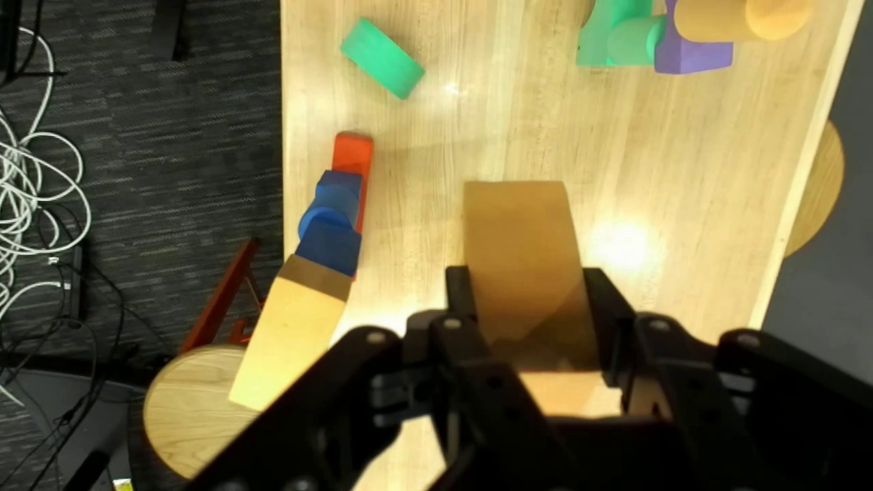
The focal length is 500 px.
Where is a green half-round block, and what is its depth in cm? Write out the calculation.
Position in the image: (371, 50)
Opposite edges: (349, 32), (414, 85)
Apparent size = √((414 − 349)² + (85 − 32)²) = 84 px
Physical size ≈ 7.7 cm
Distance from the camera = focal length × physical size / apparent size = 500 × 7.7 / 84 = 45.8 cm
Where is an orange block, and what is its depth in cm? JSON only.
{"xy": [352, 145], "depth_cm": 49.0}
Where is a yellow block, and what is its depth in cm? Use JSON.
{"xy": [713, 21], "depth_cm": 30.0}
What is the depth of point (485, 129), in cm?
53.6
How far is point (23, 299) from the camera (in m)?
1.46
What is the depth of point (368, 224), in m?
0.55
